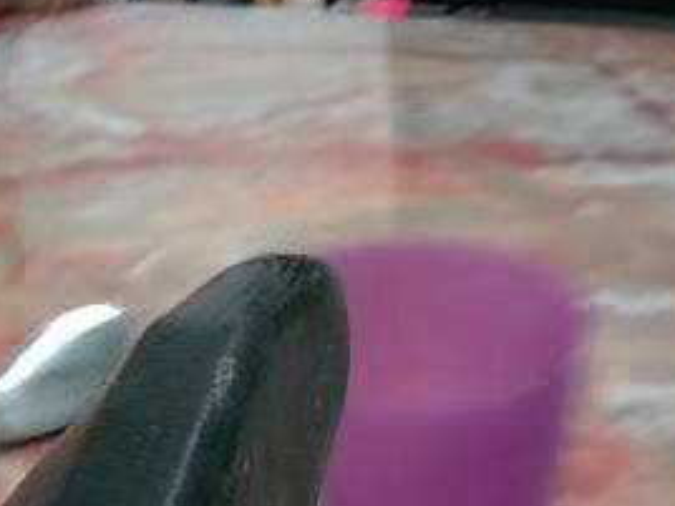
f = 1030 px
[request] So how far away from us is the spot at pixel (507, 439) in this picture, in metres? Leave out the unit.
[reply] 0.188
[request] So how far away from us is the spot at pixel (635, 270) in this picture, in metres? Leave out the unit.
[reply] 0.406
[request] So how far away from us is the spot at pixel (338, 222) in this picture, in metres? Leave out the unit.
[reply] 0.467
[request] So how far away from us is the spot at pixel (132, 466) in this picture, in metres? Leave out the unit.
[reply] 0.067
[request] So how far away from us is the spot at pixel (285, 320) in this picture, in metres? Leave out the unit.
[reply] 0.083
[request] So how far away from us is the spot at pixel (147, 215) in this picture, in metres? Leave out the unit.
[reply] 0.484
